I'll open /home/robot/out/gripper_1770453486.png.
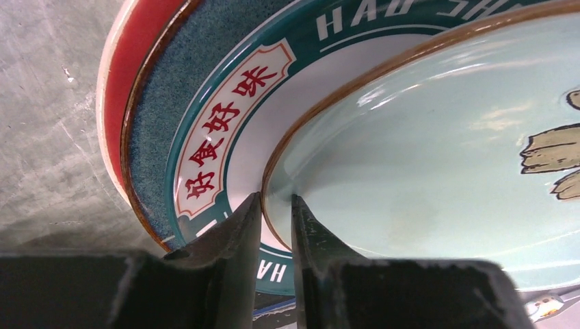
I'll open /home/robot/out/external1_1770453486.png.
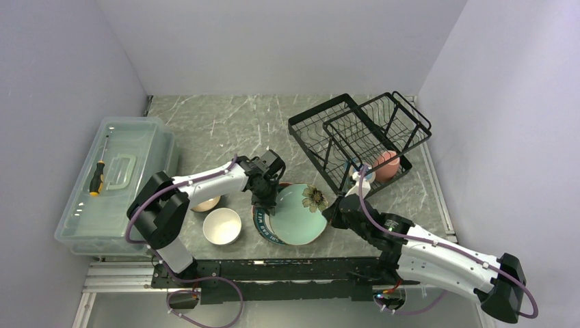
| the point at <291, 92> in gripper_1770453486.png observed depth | 113 millimeters. |
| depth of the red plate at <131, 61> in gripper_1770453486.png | 93 millimeters. |
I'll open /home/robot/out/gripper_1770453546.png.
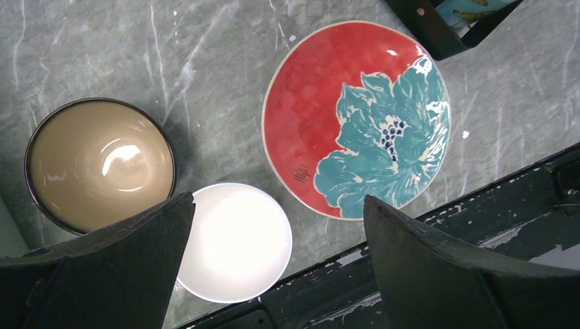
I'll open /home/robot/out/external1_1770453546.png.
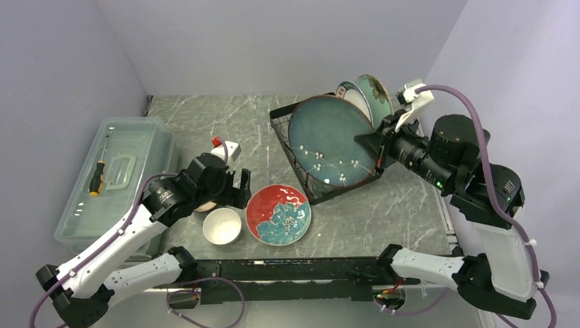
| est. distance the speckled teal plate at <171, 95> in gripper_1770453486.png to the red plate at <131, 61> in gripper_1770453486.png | 15 millimeters. |
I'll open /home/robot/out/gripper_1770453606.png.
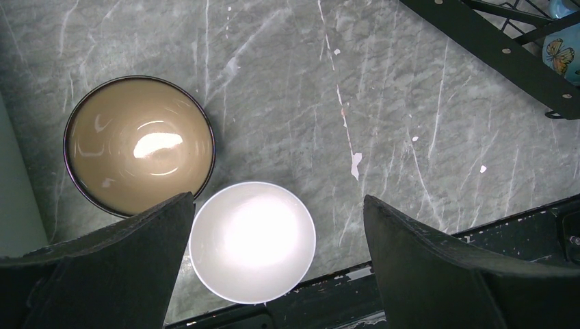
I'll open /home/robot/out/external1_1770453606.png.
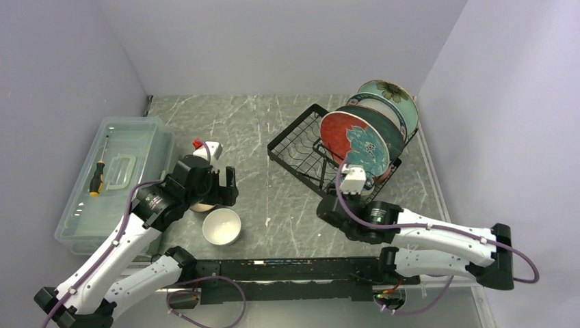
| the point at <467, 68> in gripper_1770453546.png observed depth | 361 millimeters. |
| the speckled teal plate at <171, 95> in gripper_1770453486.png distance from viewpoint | 100 millimeters. |
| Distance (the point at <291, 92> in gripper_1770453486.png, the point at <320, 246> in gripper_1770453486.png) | 60 millimeters. |
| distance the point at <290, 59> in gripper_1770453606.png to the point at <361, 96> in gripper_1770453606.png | 94 millimeters. |
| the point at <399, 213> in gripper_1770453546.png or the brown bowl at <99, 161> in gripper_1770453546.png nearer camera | The point at <399, 213> in gripper_1770453546.png. |
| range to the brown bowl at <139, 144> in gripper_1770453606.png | 297 millimeters. |
